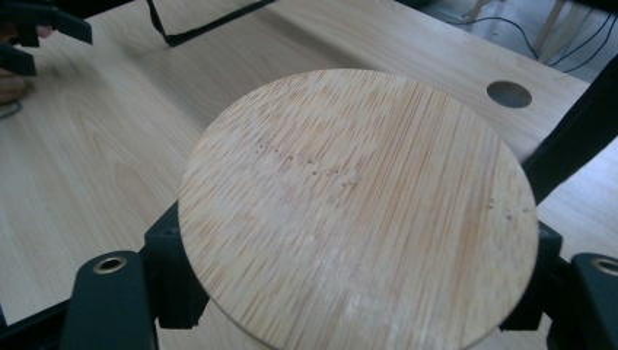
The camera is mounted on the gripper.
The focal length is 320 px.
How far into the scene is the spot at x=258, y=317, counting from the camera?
I'd say 5.6 cm.

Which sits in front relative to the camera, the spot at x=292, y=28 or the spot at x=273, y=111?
Pretty sure it's the spot at x=273, y=111.

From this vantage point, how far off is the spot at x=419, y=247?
Its depth is about 6.3 cm.

